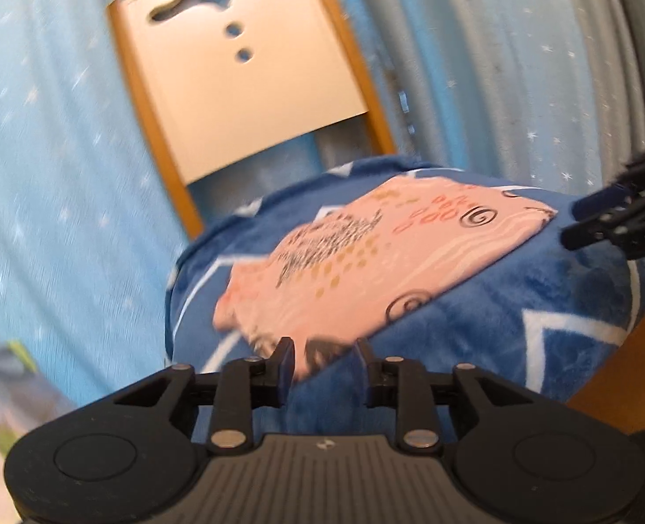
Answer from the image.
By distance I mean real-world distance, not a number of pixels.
What's the as-the-crow-flies distance from the spot at pixel 406,423 to the spot at pixel 290,60? Round it. Answer: 54 cm
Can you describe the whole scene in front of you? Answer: Your black gripper is open in the foreground, facing a pink cloth with swirls and other printed marks that rests on a blue plush covering with white lines. The covering is draped on a chair with a wooden frame and a pale back panel with holes in it. Blue and grey curtains with small star shapes hang behind it, and part of another black device shows at the right edge.
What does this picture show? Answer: A pink patterned cloth lies on a blue and white plush covering on a chair, with your black gripper in front of it.
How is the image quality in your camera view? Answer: The view is bright enough to see clearly, though the picture is a little soft.
Which is closer to where the photo was taken from, the spot at pixel 406,423 or the spot at pixel 110,177? Answer: the spot at pixel 406,423
How big is the depth gap between the pink folded cloth near 366,266 and the spot at pixel 408,348? Round it. Answer: 7 cm
how far between the pink folded cloth near 366,266 and the spot at pixel 529,297
Round it. Answer: 13 cm
